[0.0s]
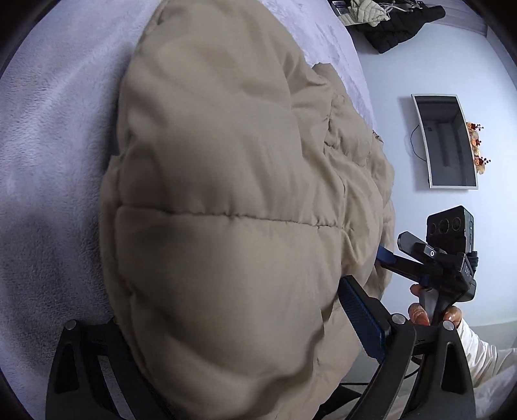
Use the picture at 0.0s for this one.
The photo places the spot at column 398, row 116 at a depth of one thousand one hundred forty-four millimetres.
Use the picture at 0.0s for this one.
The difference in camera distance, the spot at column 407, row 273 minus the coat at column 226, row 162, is one hundred sixty-eight millimetres.
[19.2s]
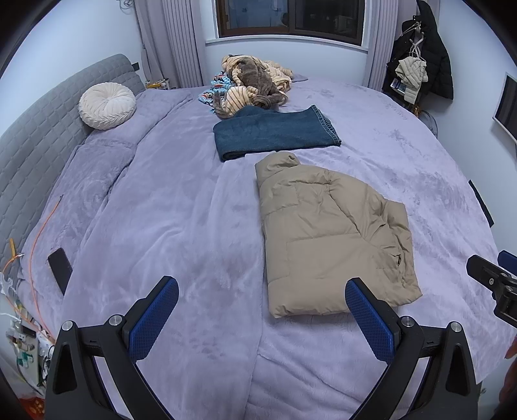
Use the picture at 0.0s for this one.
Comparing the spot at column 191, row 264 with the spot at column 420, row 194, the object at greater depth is the spot at column 420, row 194.
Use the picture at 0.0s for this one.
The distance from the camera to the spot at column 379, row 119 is one thousand two hundred fifty-eight millimetres.
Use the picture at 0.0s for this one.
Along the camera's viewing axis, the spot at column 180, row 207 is forty-five millimetres out.
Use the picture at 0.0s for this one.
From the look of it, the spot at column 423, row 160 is one thousand seventy-five millimetres from the camera.
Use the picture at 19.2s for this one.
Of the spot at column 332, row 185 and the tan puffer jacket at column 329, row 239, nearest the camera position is the tan puffer jacket at column 329, row 239.
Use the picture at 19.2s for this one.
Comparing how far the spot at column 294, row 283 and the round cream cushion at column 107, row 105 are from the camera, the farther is the round cream cushion at column 107, row 105.
